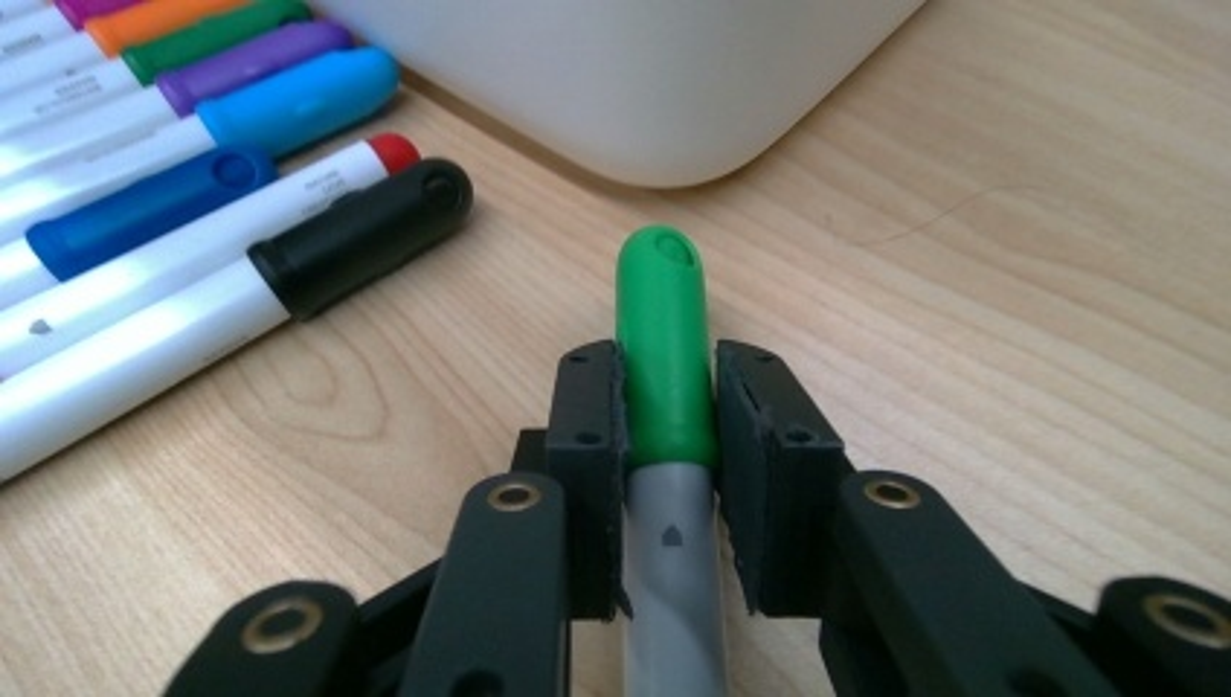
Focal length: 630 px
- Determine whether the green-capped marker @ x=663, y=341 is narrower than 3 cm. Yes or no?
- yes
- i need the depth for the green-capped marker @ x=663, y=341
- 10 cm
